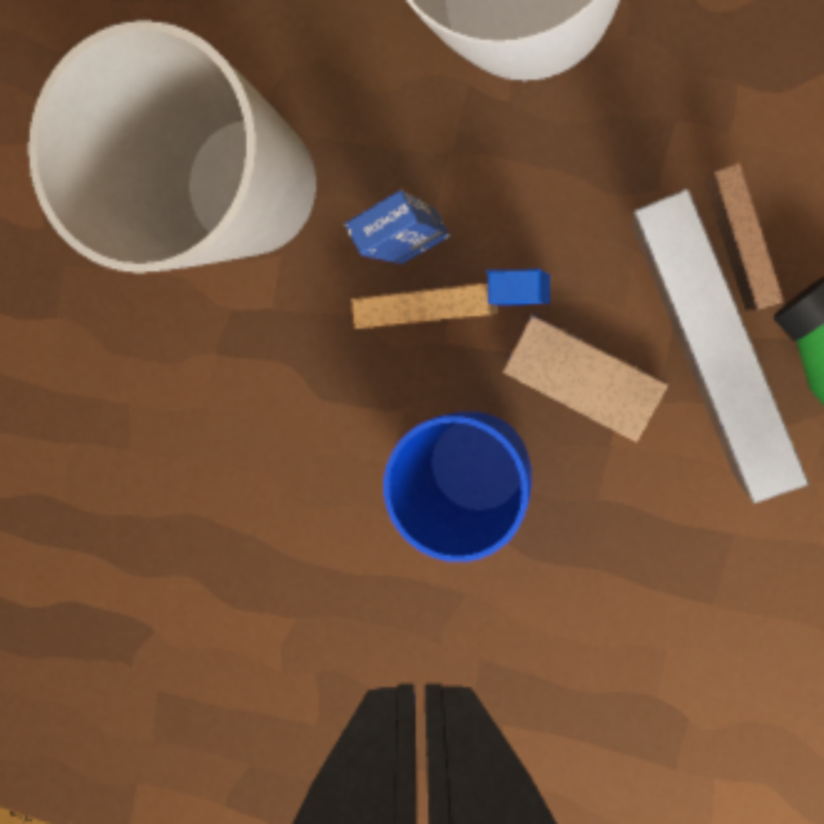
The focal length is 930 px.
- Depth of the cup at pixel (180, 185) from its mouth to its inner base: 111 mm
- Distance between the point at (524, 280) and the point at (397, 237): 56 mm
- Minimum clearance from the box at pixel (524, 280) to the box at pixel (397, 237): 33 mm
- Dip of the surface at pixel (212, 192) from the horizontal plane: 0°
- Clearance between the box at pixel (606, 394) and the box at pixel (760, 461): 12 mm
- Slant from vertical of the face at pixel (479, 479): 90°
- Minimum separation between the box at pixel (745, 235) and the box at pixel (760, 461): 10 mm
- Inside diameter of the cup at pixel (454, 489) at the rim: 57 mm
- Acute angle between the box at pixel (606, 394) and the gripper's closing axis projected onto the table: 28°
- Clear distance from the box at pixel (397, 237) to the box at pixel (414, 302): 16 mm
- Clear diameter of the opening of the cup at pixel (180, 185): 90 mm
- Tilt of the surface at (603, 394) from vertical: 90°
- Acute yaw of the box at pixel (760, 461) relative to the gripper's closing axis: 69°
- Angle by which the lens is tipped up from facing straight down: 14°
